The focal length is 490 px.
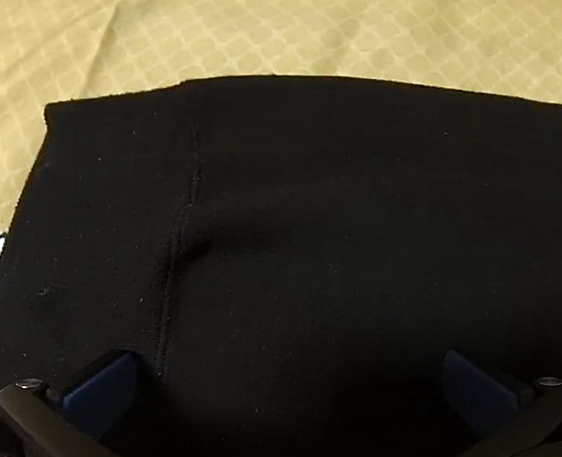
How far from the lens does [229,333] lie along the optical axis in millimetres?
143

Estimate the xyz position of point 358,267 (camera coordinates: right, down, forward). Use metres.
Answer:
(0.024, 0.012, 0.149)

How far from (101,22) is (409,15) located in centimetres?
15.3

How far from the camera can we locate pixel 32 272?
159 millimetres

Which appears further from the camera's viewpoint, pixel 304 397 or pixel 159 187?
pixel 159 187

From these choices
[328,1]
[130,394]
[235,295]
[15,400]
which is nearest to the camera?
[15,400]

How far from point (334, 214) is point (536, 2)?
17.4 centimetres

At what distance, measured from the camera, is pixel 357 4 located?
0.21m

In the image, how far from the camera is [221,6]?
0.717 ft

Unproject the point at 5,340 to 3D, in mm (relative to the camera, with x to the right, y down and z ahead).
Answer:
(-98, 39, 147)

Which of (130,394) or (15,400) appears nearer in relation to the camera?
(15,400)

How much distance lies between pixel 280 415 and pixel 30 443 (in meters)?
0.07

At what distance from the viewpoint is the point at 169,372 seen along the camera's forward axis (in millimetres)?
139

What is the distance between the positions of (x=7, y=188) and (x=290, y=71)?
0.13 meters

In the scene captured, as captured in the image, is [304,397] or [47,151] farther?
[47,151]

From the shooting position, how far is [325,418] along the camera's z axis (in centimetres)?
13.1

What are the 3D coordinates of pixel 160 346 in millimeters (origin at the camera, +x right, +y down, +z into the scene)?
(-37, 37, 143)

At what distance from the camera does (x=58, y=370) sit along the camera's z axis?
0.14 m

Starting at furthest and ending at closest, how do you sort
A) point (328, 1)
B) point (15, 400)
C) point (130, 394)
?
point (328, 1) → point (130, 394) → point (15, 400)

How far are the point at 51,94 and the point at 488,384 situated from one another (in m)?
0.21

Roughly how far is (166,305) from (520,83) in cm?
17.5

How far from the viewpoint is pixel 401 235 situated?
152 mm

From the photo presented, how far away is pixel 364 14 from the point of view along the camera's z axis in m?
0.21
